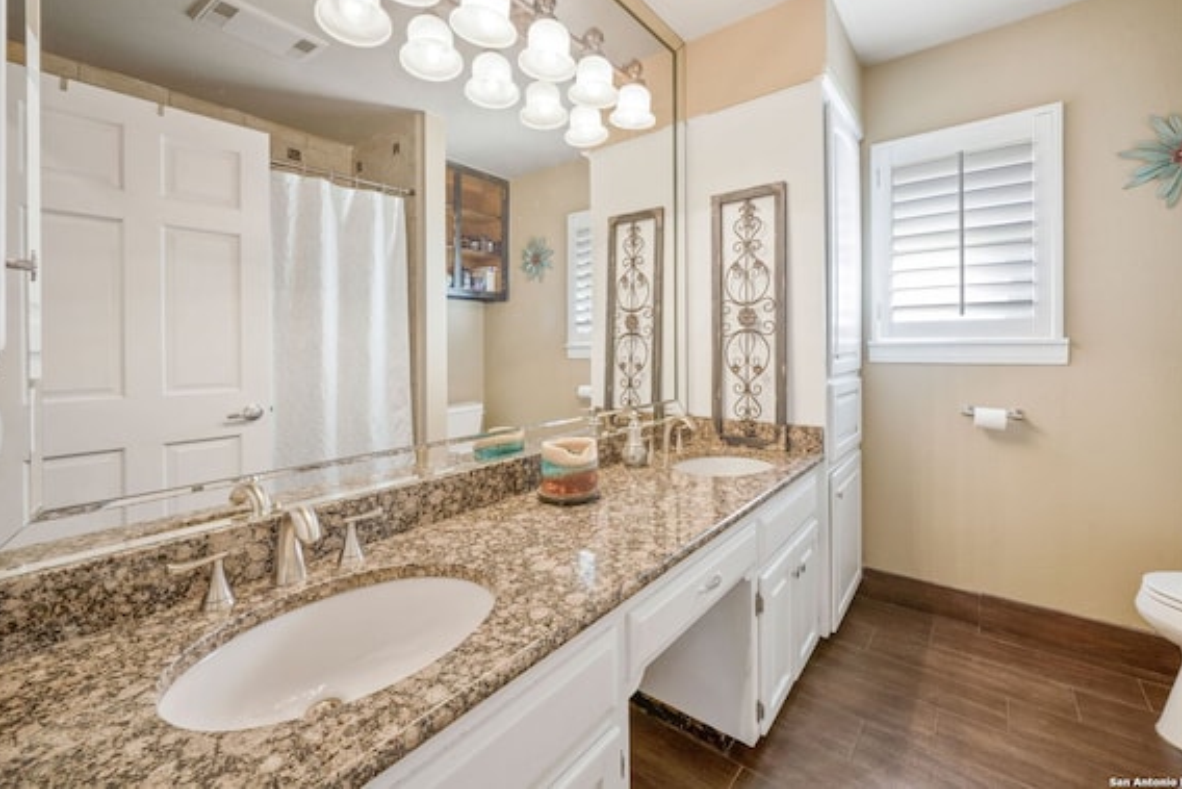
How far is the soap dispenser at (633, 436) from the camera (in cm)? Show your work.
Edges: (636, 412), (629, 466)
Physical size ≈ 19.2 cm
Size in the image = √((636 - 629)² + (466 - 412)²) = 54 px
Focal length ≈ 500 px
Depth = focal length × physical size / size in the image = 500 × 19.2 / 54 = 177.8 cm
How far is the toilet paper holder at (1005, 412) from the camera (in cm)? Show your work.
Edges: (961, 413), (1025, 413)
Physical size ≈ 25.6 cm
Size in the image = 1025 - 961 = 64 px
Depth = focal length × physical size / size in the image = 500 × 25.6 / 64 = 200.0 cm
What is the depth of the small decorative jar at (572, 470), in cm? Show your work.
Edges: (568, 437), (568, 504)
Physical size ≈ 17.5 cm
Size in the image = 504 - 437 = 67 px
Depth = focal length × physical size / size in the image = 500 × 17.5 / 67 = 130.6 cm
